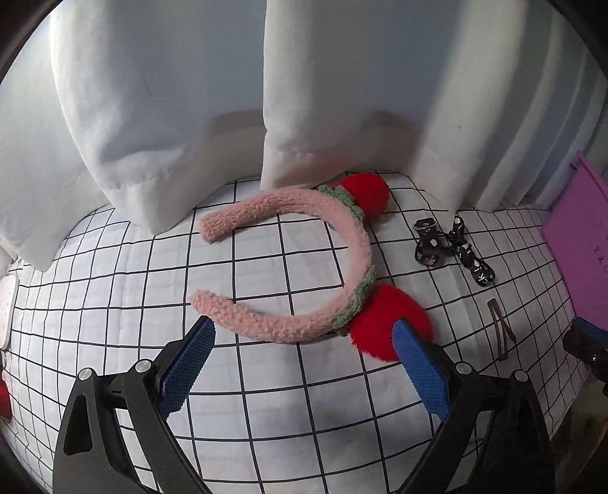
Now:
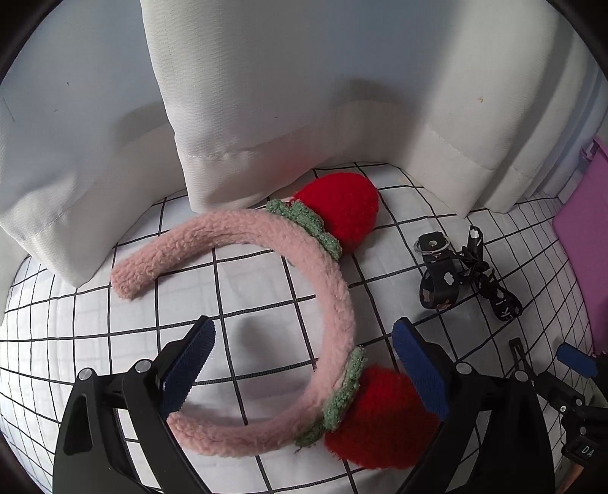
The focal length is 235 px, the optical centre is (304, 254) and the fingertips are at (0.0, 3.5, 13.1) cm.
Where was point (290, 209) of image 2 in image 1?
[334, 191]
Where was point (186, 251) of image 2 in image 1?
[260, 212]
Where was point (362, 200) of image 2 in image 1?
[379, 191]
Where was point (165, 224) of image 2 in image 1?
[238, 196]
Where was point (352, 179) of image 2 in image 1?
[373, 178]
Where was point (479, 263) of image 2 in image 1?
[459, 240]
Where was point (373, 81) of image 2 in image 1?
[392, 112]
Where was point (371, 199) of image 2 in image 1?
[386, 192]
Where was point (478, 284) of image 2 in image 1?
[459, 255]
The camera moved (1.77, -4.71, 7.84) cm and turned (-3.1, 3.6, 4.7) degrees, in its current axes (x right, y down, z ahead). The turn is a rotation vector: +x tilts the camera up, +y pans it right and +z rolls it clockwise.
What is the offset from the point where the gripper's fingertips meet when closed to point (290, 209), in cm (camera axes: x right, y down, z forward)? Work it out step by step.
In image 1: (334, 191)
Lens distortion: too large to triangulate
Depth ≈ 13.6 cm
Right of the camera = (x - centre x) × depth / focal length = (290 - 304) × 13.6 / 235 = -0.8 cm
Down from the camera = (y - centre y) × depth / focal length = (209 - 254) × 13.6 / 235 = -2.6 cm
Offset = (right, down, depth) - fingertips = (-0.8, -2.6, 13.6) - (0.0, 3.5, 13.1) = (-0.8, -6.1, 0.5) cm
Between the fingers? no
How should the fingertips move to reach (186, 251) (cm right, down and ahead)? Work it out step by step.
In image 1: (260, 212)
Lens distortion: too large to triangulate
Depth ≈ 14.0 cm
Right of the camera ≈ -7.8 cm
Down from the camera ≈ -0.2 cm
Offset = (right, down, depth) - fingertips = (-7.8, -0.2, 14.0) - (0.0, 3.5, 13.1) = (-7.8, -3.7, 0.9) cm
Between the fingers? no
